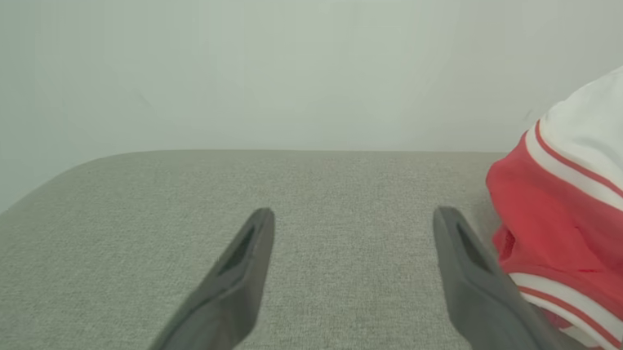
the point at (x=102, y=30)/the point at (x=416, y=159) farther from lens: the point at (x=102, y=30)
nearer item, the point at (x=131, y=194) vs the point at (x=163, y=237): the point at (x=163, y=237)
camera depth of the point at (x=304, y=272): 26.6 cm
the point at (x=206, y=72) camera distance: 61.2 cm
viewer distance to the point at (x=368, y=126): 62.0 cm
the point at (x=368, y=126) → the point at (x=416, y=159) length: 20.5 cm
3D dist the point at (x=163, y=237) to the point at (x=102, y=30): 42.3 cm
